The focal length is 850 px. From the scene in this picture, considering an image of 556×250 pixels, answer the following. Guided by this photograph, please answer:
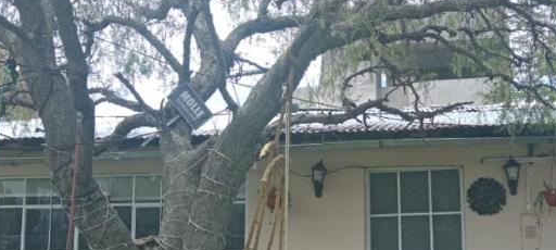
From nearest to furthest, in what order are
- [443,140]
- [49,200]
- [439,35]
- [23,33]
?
[23,33] < [439,35] < [443,140] < [49,200]

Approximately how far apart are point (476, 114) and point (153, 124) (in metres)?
4.37

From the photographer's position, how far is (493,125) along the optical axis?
872 cm

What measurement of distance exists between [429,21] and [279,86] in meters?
2.21

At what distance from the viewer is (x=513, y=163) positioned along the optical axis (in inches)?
370

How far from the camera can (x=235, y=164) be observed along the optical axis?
246 inches

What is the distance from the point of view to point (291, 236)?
9.99 m

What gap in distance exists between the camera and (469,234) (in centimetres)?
956

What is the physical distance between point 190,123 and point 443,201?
450 cm

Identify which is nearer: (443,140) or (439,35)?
(439,35)

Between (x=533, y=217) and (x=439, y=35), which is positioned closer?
(x=439, y=35)

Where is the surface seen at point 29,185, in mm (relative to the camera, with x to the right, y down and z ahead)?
(-3107, 764, 11033)

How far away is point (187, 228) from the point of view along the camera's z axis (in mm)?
6163

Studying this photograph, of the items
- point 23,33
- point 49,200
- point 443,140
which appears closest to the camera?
point 23,33

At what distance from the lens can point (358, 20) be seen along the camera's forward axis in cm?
592

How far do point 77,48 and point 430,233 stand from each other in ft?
16.6

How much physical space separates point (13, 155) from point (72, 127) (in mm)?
4430

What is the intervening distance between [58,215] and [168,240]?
5.05 m

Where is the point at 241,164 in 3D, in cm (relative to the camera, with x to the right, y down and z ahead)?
(-26, 29, 630)

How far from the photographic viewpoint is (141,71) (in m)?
8.71

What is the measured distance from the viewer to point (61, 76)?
6.46 metres

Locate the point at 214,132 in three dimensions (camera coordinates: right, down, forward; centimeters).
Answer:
(-64, 7, 878)
